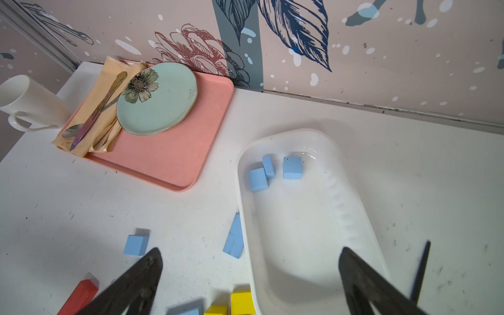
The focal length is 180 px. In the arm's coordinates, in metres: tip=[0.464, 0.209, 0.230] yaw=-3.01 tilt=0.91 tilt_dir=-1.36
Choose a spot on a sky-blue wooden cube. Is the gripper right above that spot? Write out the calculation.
Sky-blue wooden cube: at (258, 180)
Spot straight below the gripper: (265, 249)
Gap right in the picture ≈ -0.007 m
Gap up in the picture ≈ 0.098 m
Picture right, in the arm's axes = (cos(yaw), sin(yaw)) = (cos(-3.01), sin(-3.01)) = (-0.991, -0.131)
Picture up, in the arm's axes = (-sin(yaw), cos(yaw)) = (0.131, -0.991)
Move = gap right × picture right + gap up × picture up = -0.007 × (-0.991, -0.131) + 0.098 × (0.131, -0.991) = (0.020, -0.096) m
Goal = tip + move = (0.464, 0.209) + (0.020, -0.096) = (0.484, 0.113) m
Distance to move = √(0.020² + (-0.096)²) = 0.098 m
Lined up (within 0.02 m)? 0.098 ≥ 0.02, so no
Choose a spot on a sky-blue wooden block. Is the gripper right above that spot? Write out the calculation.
Sky-blue wooden block: at (135, 247)
Spot straight below the gripper: (265, 249)
Gap right in the picture ≈ -0.220 m
Gap up in the picture ≈ 0.002 m
Picture right, in the arm's axes = (cos(yaw), sin(yaw)) = (cos(-3.01), sin(-3.01)) = (-0.991, -0.131)
Picture up, in the arm's axes = (-sin(yaw), cos(yaw)) = (0.131, -0.991)
Move = gap right × picture right + gap up × picture up = -0.220 × (-0.991, -0.131) + 0.002 × (0.131, -0.991) = (0.218, 0.027) m
Goal = tip + move = (0.464, 0.209) + (0.218, 0.027) = (0.682, 0.236) m
Distance to move = √(0.218² + 0.027²) = 0.220 m
Lined up (within 0.02 m)? 0.220 ≥ 0.02, so no
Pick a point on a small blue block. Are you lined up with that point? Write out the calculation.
Small blue block: at (293, 163)
Spot straight below the gripper: (265, 249)
Gap right in the picture ≈ 0.053 m
Gap up in the picture ≈ 0.125 m
Picture right, in the arm's axes = (cos(yaw), sin(yaw)) = (cos(-3.01), sin(-3.01)) = (-0.991, -0.131)
Picture up, in the arm's axes = (-sin(yaw), cos(yaw)) = (0.131, -0.991)
Move = gap right × picture right + gap up × picture up = 0.053 × (-0.991, -0.131) + 0.125 × (0.131, -0.991) = (-0.036, -0.131) m
Goal = tip + move = (0.464, 0.209) + (-0.036, -0.131) = (0.428, 0.078) m
Distance to move = √((-0.036)² + (-0.131)²) = 0.136 m
Lined up (within 0.02 m)? 0.136 ≥ 0.02, so no
